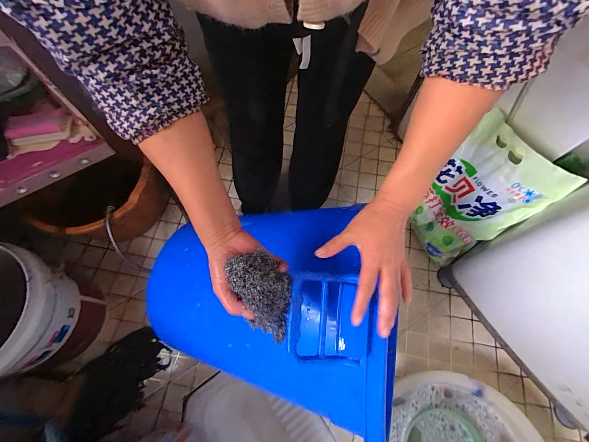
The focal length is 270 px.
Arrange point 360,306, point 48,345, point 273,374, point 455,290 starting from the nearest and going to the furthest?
point 360,306
point 273,374
point 48,345
point 455,290

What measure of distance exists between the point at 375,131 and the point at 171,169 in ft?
3.523

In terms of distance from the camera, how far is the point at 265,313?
31.9cm

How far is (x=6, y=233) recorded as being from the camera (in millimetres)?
930

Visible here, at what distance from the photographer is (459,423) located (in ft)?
2.448

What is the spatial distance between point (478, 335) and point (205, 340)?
885 millimetres

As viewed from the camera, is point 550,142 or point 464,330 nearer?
point 550,142

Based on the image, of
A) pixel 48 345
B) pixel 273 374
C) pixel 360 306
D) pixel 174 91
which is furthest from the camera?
pixel 48 345

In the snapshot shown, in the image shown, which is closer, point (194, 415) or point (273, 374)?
point (273, 374)

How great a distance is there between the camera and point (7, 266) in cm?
97.2

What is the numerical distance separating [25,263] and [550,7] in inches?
36.72

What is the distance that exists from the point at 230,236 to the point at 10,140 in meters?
0.681

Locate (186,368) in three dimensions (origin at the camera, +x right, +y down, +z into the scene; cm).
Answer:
(-34.8, 47.5, 88.7)

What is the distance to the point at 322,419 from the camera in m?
0.843

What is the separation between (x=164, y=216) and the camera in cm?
104.9

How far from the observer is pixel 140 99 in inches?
10.19

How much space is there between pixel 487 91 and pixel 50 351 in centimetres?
107.3

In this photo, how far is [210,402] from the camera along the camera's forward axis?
0.865m

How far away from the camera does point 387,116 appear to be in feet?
4.041

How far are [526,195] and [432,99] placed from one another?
0.607 m

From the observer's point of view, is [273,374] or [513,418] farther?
[513,418]

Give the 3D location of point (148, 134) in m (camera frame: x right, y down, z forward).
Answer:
(-0.154, -0.090, 0.288)

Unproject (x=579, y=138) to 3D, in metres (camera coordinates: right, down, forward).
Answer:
(0.657, -0.190, 0.634)
